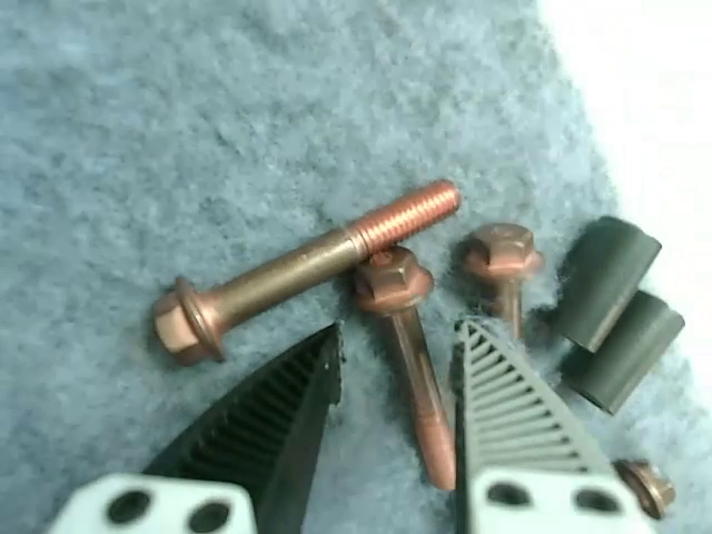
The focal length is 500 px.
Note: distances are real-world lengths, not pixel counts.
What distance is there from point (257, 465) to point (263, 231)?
5.2 cm

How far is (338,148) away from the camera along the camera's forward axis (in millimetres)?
116

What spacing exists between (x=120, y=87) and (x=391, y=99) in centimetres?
5.8

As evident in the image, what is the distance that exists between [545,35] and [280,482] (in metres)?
0.119

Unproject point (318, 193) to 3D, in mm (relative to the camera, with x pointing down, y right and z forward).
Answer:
(-17, -9, 117)

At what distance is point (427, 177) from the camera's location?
0.125 metres

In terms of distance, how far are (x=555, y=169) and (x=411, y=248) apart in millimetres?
46

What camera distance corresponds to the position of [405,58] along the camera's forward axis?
116 mm

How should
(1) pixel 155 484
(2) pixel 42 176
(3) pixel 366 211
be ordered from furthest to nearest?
(3) pixel 366 211, (2) pixel 42 176, (1) pixel 155 484

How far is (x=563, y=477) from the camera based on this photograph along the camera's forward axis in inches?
3.10

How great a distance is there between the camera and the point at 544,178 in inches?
5.37

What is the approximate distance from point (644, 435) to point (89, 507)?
17.4 centimetres

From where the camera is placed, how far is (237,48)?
0.342 ft

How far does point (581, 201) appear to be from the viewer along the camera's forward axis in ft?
0.466

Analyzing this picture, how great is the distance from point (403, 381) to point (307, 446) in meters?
0.042

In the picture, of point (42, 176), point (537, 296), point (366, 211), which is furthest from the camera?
point (537, 296)

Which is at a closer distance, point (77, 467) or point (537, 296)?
point (77, 467)

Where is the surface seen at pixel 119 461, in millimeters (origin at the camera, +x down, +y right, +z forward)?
(45, -55, 117)

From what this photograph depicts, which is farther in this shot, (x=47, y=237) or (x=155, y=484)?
(x=47, y=237)

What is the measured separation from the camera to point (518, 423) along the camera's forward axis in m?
0.093

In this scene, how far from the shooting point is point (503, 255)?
0.395ft

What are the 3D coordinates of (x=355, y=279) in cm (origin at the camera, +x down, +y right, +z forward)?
(0.3, 0.0, 12.1)

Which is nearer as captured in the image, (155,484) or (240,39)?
(155,484)
